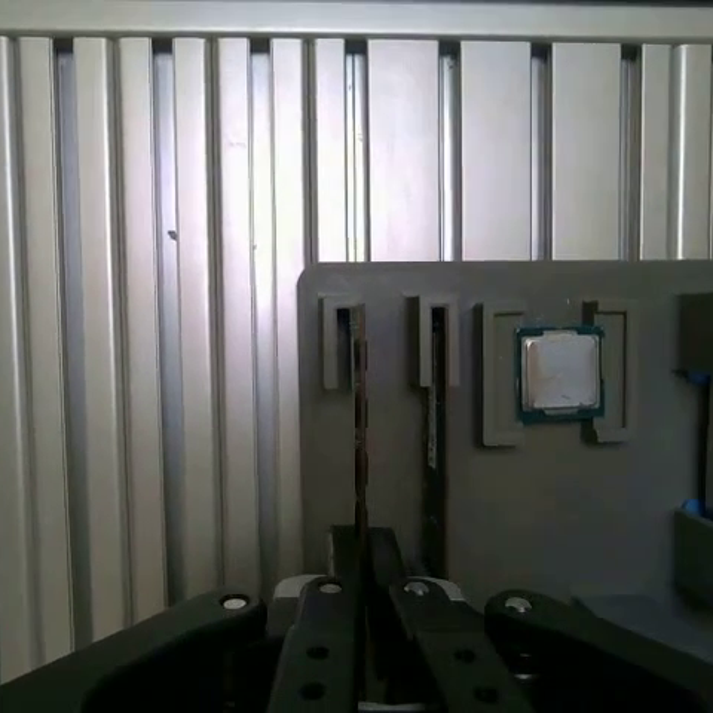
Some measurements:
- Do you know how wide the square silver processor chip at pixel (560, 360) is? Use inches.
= 1.3
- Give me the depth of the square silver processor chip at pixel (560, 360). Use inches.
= 9.2
